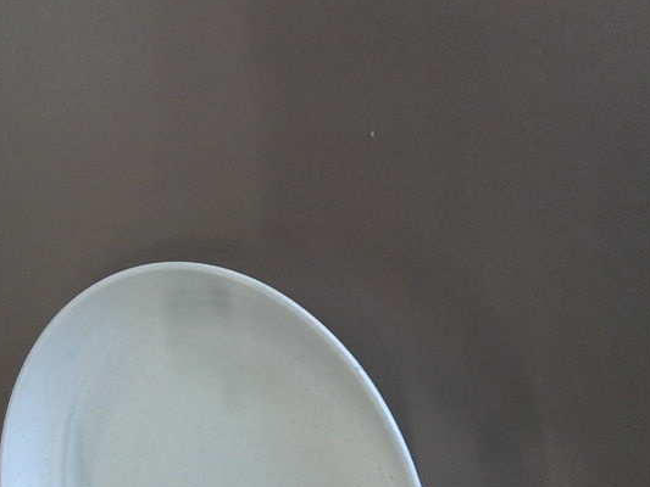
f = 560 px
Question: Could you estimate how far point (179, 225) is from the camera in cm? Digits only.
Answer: 24.8

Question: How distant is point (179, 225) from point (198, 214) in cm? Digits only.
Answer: 1.1

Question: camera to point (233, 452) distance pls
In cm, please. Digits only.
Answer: 22.8

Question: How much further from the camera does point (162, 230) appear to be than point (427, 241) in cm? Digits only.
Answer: 4.6

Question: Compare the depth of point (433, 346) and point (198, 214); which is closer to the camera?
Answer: point (433, 346)

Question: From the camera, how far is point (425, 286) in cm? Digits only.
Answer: 20.5

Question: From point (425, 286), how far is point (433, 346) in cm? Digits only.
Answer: 2.2

